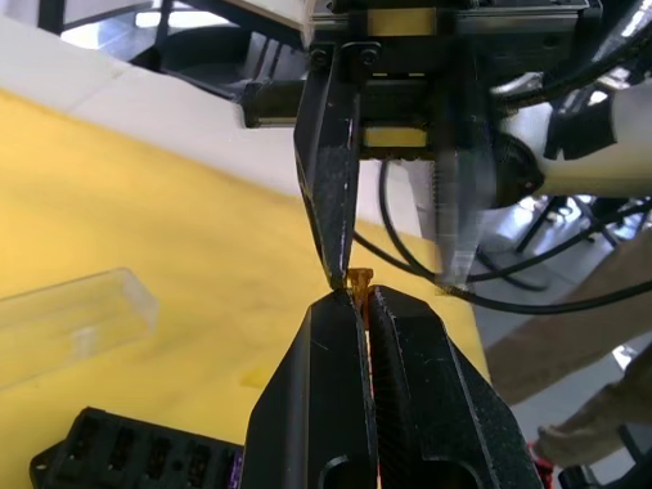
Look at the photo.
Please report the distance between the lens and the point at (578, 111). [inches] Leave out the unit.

12.1

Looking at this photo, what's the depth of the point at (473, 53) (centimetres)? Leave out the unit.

15.2

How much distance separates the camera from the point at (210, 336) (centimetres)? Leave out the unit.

30.3

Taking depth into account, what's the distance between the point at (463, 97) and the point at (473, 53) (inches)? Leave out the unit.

0.9

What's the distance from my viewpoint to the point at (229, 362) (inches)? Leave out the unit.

11.5

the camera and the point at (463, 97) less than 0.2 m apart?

yes

